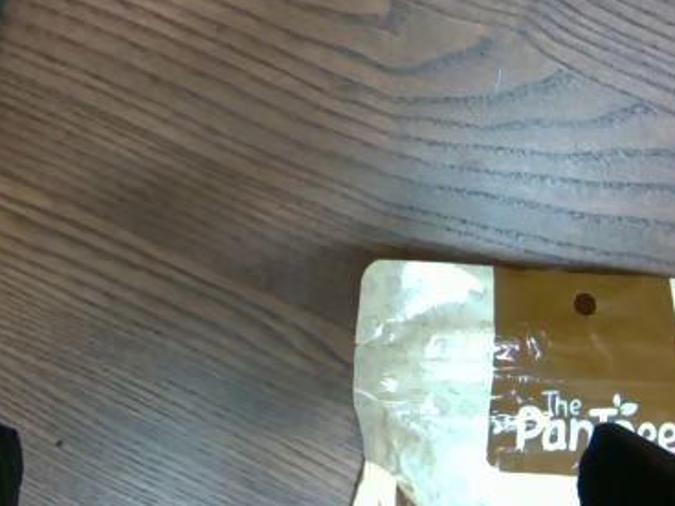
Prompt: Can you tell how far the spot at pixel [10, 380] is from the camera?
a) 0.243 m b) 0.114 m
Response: a)

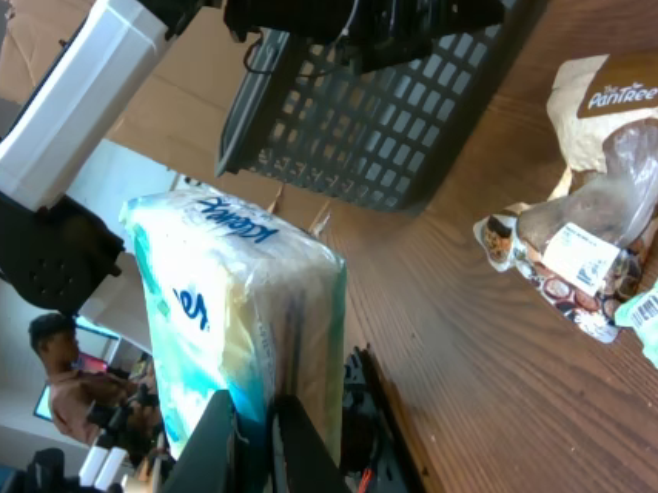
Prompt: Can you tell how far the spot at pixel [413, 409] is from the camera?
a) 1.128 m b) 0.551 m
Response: b)

